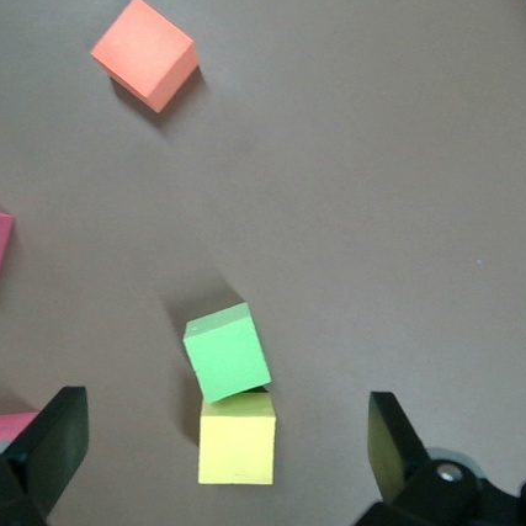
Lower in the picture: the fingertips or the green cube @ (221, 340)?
the fingertips
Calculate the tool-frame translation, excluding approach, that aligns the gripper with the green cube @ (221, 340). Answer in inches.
left by 0.9, down by 1.8
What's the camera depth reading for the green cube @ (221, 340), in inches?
15.8
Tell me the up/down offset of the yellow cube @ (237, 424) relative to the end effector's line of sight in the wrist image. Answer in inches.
down by 4.6
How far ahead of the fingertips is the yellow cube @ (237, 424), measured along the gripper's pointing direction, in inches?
9.0
